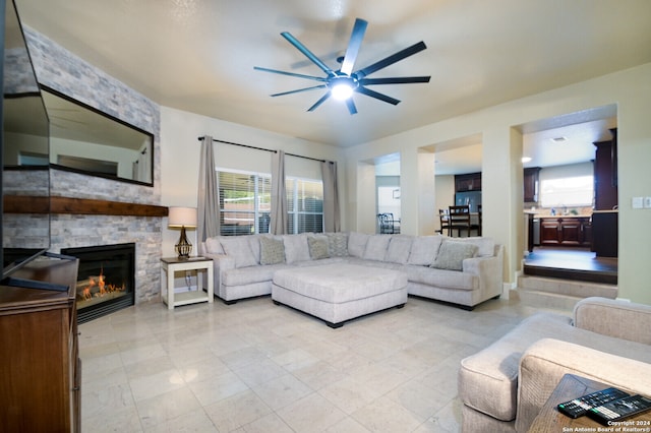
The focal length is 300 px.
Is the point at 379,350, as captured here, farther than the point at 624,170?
No

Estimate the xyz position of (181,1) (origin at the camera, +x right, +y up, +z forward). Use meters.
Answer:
(-1.06, 1.59, 2.19)

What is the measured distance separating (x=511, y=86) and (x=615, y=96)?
105cm

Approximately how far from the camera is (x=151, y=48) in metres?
2.80

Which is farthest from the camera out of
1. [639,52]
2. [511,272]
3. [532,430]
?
[511,272]

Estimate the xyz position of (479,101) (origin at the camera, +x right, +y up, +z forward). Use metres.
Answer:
(2.10, 1.58, 4.05)

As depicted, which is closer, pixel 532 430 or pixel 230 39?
pixel 532 430

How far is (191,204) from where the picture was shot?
450cm

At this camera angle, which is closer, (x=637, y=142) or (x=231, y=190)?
(x=637, y=142)

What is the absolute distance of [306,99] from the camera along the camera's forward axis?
12.9ft

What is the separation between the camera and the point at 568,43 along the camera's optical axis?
272cm

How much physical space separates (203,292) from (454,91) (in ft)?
14.2

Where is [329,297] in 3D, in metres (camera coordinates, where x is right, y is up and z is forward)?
(0.04, -0.82, 3.00)

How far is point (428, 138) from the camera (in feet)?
16.7

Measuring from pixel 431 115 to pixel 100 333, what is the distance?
16.3ft

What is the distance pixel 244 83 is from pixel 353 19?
5.29 feet

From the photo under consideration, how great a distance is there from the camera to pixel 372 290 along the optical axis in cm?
324

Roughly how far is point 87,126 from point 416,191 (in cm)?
467

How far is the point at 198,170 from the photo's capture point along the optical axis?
4.56 m

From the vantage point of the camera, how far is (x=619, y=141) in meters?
3.30

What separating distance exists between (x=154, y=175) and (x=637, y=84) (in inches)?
231

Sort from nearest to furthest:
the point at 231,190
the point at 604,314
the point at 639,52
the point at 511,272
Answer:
the point at 604,314, the point at 639,52, the point at 511,272, the point at 231,190

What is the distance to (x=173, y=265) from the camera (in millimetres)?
3627
